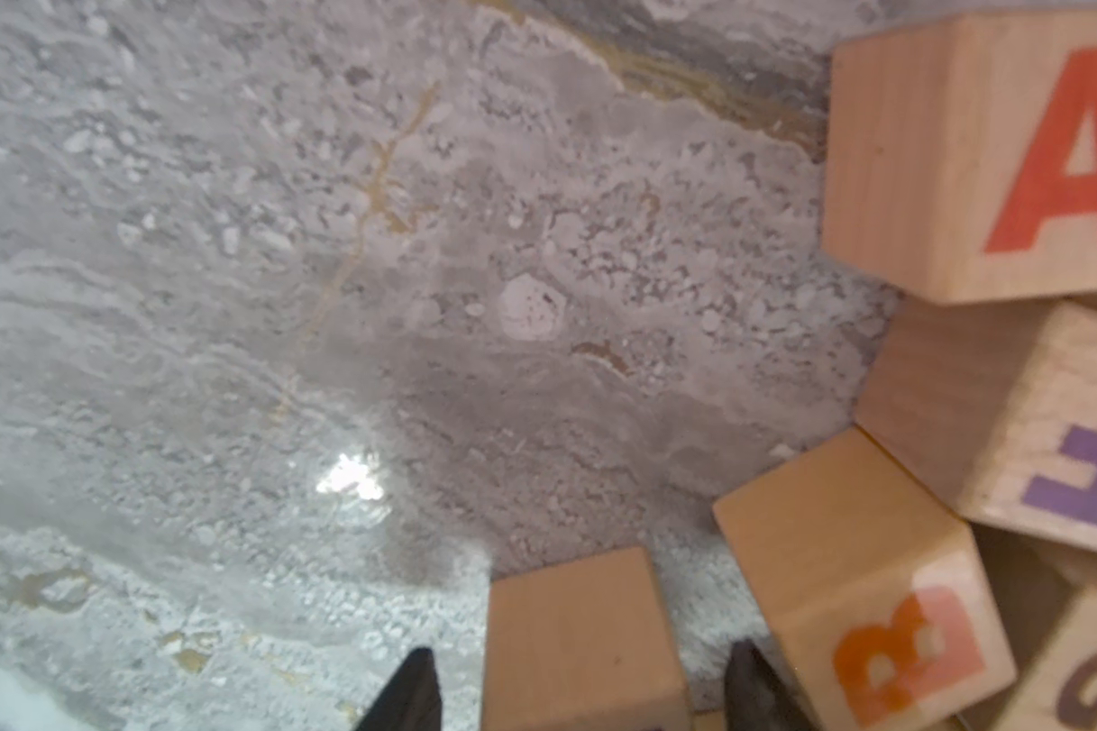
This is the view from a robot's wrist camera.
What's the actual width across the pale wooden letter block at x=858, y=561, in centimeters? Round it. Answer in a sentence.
The pale wooden letter block at x=858, y=561 measures 3 cm across.

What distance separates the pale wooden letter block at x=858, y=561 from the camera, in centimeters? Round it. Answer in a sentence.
The range from the camera to the pale wooden letter block at x=858, y=561 is 8 cm.

